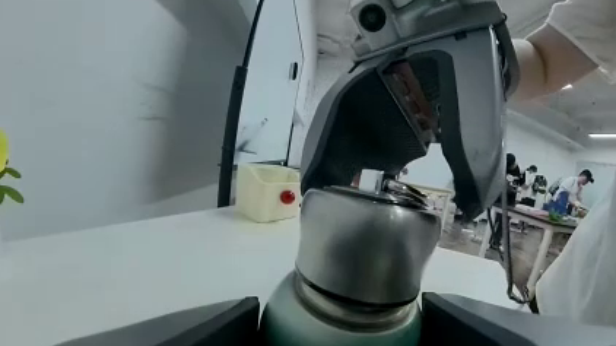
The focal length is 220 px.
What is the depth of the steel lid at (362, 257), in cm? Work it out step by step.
Real size ≈ 4.2 cm
Opposite edges: (353, 302), (376, 192)
Size in pixels = √((376 - 353)² + (302 - 192)²) = 112 px
Distance = focal length × real size / size in pixels = 220 × 4.2 / 112 = 8.2 cm
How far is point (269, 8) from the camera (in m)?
0.674
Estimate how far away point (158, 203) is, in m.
0.709
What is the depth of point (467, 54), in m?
0.086
